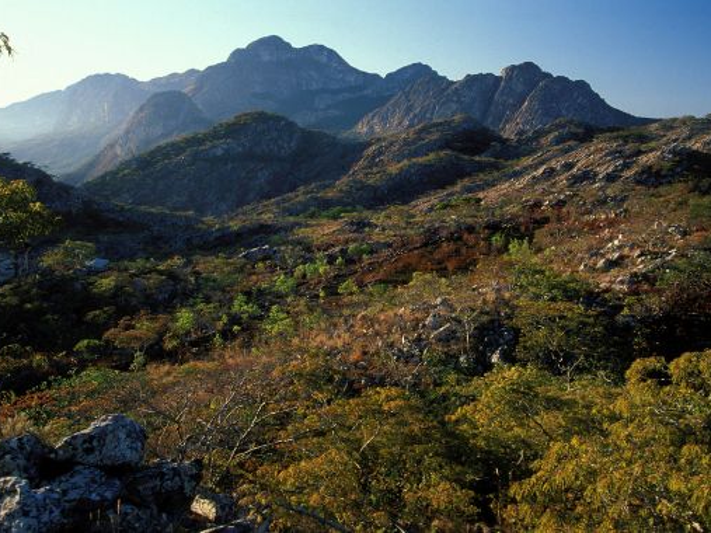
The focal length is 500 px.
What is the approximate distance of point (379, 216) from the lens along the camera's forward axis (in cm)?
4989

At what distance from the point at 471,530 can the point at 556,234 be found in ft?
86.9

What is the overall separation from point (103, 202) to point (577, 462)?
5598 centimetres

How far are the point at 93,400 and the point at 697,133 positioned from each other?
7682 cm

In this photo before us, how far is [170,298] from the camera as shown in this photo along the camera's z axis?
29516 millimetres

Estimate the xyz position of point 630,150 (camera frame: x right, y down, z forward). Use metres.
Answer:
(27.26, -11.48, 49.88)

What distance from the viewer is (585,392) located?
10.2 meters

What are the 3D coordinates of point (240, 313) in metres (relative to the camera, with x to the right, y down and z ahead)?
(-6.05, 2.47, 26.06)

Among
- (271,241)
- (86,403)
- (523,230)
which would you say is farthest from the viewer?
(271,241)

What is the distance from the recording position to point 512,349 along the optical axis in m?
17.0

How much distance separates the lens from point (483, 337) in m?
17.7

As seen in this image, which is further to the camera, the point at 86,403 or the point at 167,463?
the point at 86,403

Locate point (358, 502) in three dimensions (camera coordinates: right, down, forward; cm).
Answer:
(4, 359, 756)

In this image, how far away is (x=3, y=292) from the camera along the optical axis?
26840mm

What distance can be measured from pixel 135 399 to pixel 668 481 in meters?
13.9

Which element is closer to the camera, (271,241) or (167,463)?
(167,463)

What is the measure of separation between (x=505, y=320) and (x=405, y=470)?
11117mm

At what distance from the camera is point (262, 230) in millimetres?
47304

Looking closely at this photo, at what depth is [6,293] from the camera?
26.7 metres

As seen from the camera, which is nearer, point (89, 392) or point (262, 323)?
point (89, 392)

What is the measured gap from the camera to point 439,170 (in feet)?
239

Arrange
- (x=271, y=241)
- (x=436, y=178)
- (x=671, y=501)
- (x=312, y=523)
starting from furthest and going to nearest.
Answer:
(x=436, y=178) → (x=271, y=241) → (x=312, y=523) → (x=671, y=501)

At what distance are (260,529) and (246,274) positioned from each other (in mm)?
28413
